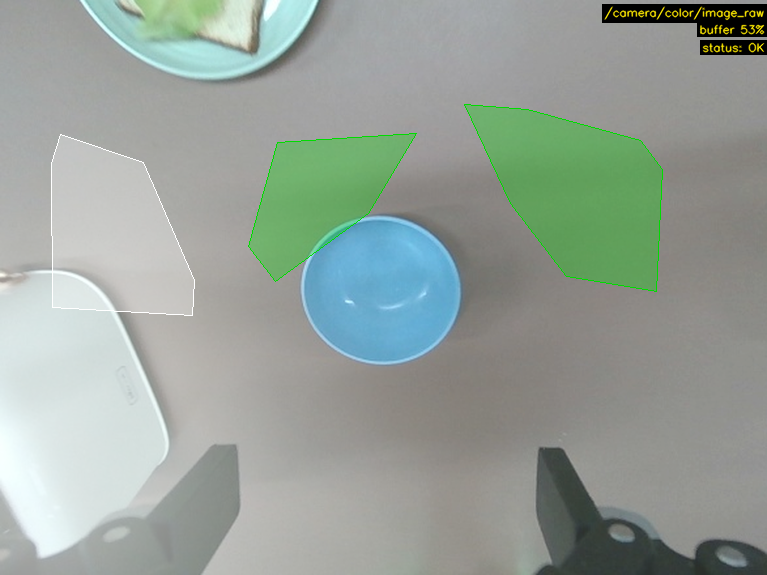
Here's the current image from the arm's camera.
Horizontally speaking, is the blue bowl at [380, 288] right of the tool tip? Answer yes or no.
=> No.
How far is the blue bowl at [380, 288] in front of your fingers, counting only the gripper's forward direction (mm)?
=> About 311 mm.
